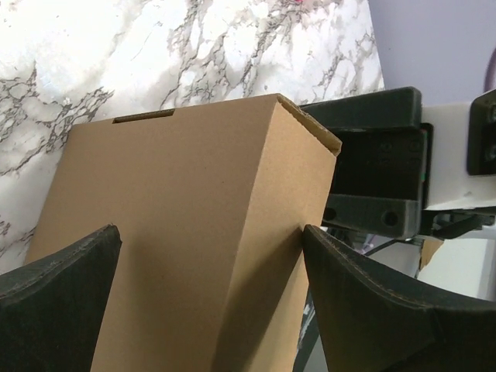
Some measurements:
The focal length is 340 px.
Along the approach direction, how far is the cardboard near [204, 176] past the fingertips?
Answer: 0.9 cm
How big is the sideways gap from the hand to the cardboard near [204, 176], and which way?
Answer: left: 0.1 cm
